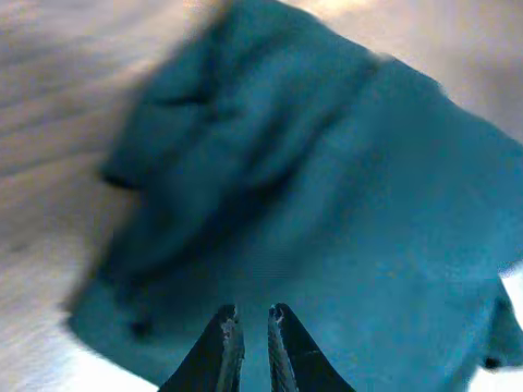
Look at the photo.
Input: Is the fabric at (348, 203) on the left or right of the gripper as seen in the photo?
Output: Right
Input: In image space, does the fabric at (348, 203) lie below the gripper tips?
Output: No
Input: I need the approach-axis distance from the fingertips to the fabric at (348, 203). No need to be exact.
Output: 0.09 m
